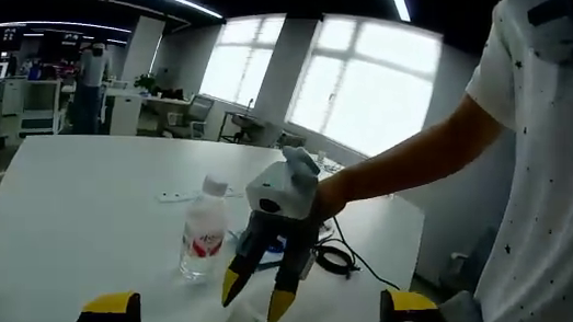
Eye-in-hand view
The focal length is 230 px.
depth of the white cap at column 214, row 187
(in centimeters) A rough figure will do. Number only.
29
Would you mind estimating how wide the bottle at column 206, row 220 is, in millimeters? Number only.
58
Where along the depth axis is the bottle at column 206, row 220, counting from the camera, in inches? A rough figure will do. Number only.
12
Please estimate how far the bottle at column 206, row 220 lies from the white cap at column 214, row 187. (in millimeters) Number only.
46
